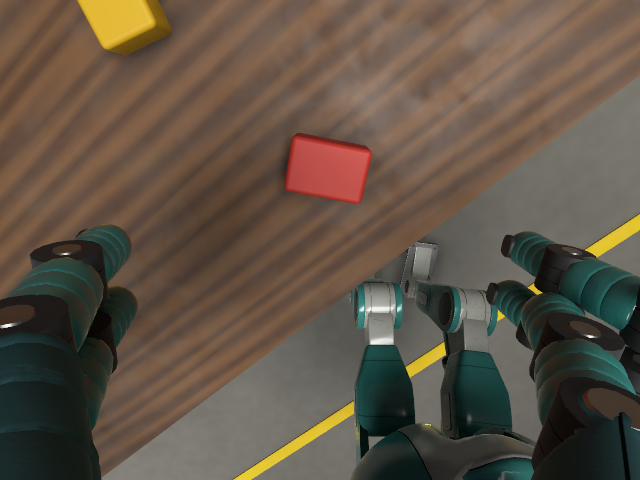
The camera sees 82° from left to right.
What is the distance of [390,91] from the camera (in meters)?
0.282

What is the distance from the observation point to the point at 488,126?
28.9cm

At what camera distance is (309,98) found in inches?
11.20

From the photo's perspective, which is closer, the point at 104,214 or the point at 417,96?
the point at 417,96

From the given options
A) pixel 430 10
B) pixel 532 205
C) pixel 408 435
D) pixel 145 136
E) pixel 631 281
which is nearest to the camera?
pixel 631 281

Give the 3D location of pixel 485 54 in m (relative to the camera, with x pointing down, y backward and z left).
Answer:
(-0.136, -0.272, -0.122)

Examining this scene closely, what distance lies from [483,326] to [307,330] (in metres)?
0.708

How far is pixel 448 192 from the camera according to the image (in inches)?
12.12

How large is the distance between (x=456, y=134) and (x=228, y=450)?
5.532ft

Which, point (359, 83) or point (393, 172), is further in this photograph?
point (393, 172)

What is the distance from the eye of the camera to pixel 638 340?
4.18 inches

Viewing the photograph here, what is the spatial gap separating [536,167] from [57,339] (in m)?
1.307

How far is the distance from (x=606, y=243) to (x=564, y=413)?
1445 mm

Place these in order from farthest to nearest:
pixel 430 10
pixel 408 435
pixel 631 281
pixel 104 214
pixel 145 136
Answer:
1. pixel 408 435
2. pixel 104 214
3. pixel 145 136
4. pixel 430 10
5. pixel 631 281

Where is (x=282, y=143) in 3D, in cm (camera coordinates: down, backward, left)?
(-7.8, -29.7, 3.0)

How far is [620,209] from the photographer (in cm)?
117.5

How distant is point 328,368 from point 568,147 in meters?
1.094

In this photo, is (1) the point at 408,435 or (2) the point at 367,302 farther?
(2) the point at 367,302

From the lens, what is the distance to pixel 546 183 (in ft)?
3.777

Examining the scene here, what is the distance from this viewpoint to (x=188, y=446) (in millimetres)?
1568

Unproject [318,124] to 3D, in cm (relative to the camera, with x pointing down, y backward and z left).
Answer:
(-9.1, -29.1, 0.1)

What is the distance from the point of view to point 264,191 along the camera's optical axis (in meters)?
0.311

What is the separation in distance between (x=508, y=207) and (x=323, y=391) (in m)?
0.954
